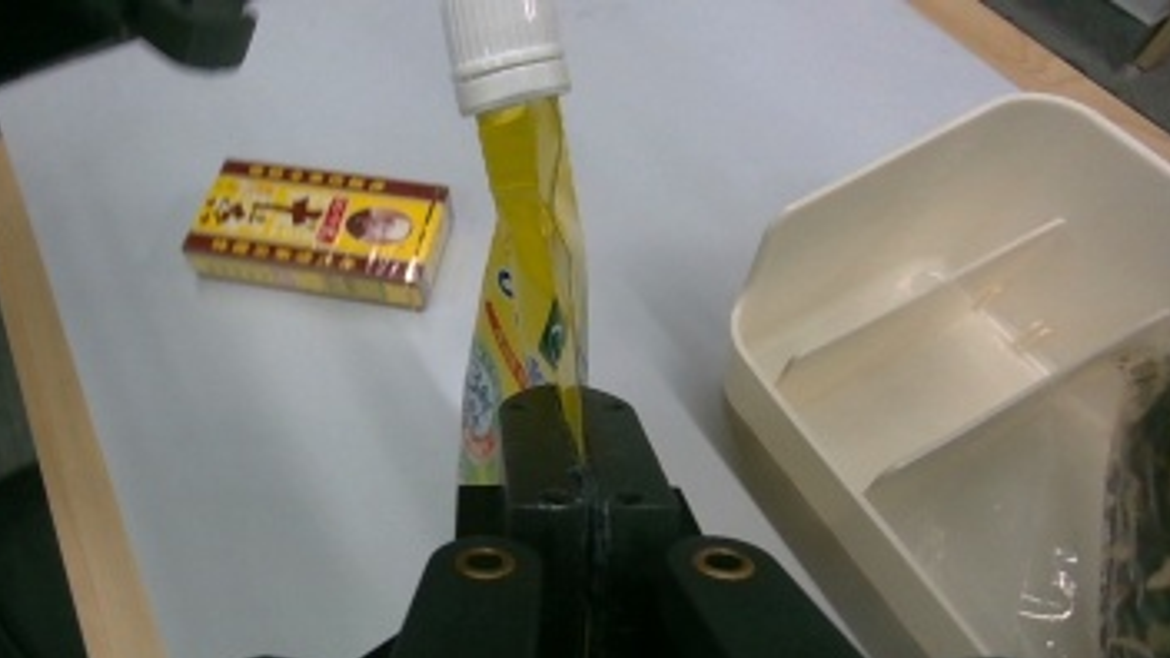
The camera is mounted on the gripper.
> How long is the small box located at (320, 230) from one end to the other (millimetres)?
122
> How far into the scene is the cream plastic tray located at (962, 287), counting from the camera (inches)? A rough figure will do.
11
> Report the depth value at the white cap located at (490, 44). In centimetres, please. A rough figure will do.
9
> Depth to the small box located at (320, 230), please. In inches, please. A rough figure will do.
13
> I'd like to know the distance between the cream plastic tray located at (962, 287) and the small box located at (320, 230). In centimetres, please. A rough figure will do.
27
